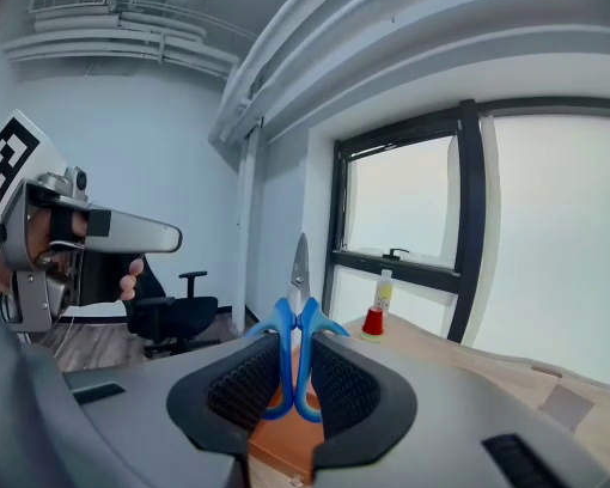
depth at the spot at (x=440, y=165) - 78.7 centimeters.
range to the spot at (x=376, y=174) - 111.4 centimeters.
d_depth(the spot at (x=256, y=279), the spot at (x=374, y=170)) - 64.3 centimeters.
estimated depth of the spot at (x=138, y=279) - 97.1 centimeters.
the spot at (x=336, y=239) observed depth - 131.0 centimeters.
